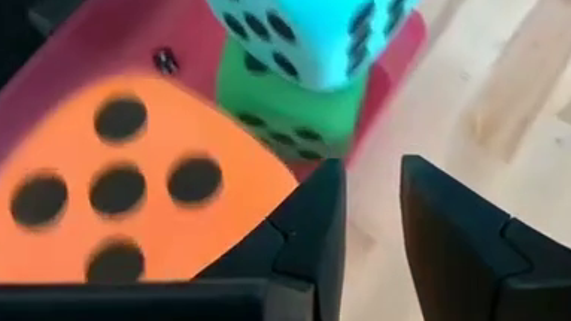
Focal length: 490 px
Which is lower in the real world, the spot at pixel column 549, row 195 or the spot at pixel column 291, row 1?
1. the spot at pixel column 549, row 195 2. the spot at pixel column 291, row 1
1
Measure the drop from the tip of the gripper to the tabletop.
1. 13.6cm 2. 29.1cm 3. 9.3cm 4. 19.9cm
4
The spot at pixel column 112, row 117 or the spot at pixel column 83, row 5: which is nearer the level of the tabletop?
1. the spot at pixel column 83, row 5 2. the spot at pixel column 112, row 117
1
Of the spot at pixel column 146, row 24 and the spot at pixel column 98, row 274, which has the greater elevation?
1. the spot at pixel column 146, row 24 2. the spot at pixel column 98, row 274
2
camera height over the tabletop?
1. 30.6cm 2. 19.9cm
1
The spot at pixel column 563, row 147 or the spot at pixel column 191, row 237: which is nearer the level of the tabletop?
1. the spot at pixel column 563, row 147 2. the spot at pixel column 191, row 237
1
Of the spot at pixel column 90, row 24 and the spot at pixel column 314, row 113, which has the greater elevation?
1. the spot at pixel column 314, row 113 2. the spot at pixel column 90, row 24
1
